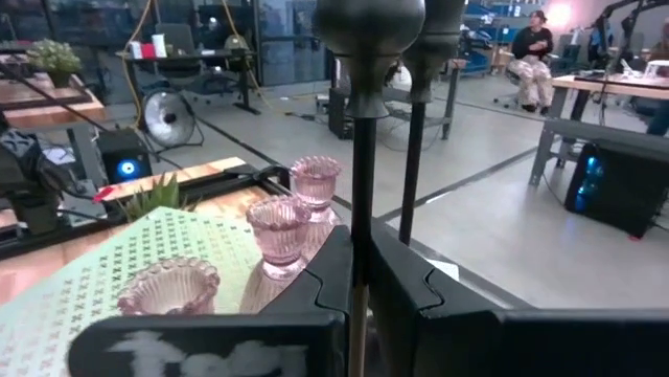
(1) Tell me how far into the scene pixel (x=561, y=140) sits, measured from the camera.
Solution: approx. 279.1 centimeters
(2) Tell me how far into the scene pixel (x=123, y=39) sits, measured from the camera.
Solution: approx. 384.7 centimeters
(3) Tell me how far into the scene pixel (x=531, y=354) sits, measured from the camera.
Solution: approx. 3.5 centimeters
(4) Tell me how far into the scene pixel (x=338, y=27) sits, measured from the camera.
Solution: approx. 7.8 centimeters
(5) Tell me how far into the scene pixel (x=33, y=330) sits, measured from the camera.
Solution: approx. 22.7 centimeters
